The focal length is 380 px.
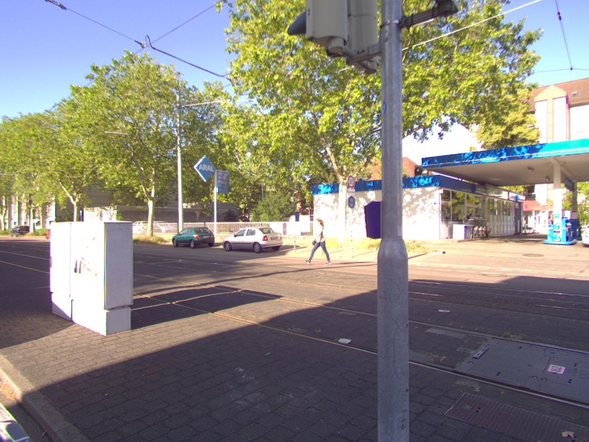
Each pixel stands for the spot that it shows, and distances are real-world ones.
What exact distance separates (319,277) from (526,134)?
161ft

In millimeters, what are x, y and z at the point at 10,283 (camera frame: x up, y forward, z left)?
(-1500, 9348, 7043)

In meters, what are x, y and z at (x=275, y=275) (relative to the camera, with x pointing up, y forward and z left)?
(-1.40, 9.97, 0.51)

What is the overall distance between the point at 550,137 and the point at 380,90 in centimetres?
5890

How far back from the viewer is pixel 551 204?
4965cm

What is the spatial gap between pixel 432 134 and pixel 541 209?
3589 cm

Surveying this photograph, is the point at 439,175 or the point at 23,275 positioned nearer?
the point at 23,275

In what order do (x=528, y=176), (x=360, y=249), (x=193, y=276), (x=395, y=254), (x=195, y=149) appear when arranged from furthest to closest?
1. (x=195, y=149)
2. (x=528, y=176)
3. (x=360, y=249)
4. (x=395, y=254)
5. (x=193, y=276)

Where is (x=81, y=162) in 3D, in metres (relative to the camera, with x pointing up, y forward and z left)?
(5.21, 34.75, 19.70)

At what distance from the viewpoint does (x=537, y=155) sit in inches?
762

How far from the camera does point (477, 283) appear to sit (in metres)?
8.56

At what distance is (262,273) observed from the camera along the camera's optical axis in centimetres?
1042

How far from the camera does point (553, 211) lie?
43508 millimetres

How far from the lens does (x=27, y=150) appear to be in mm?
43227

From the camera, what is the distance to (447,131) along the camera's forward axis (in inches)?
744

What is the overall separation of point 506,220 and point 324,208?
761 inches

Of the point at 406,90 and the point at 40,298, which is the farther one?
the point at 40,298

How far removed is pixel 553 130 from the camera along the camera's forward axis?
163 ft

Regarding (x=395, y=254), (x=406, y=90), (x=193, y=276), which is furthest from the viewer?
(x=395, y=254)

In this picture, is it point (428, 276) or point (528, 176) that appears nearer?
point (428, 276)

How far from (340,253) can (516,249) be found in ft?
27.0

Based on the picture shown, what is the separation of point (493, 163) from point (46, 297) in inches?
869

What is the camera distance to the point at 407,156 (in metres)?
1.94
